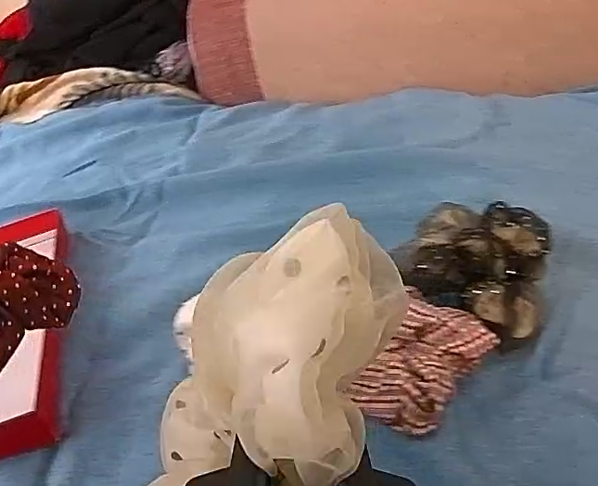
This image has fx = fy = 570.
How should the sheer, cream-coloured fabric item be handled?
Hold it gently and avoid pulling or snagging the thin fabric.

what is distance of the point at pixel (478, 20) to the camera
605 millimeters.

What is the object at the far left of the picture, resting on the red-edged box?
It is a dark red scrunchie with small pale dots.

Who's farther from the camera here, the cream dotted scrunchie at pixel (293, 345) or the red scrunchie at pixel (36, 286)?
The red scrunchie.

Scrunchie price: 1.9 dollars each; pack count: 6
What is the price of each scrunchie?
1.9 dollars each

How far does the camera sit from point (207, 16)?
710 millimeters.

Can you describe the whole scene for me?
Several scrunchies are on or above a blue cloth, including a sheer cream one with dots held close to the camera. A striped one and a dark, shiny one lie behind it, and a dark red dotted one rests on a red-edged box with a white inside. More fabric is bunched up in the background.

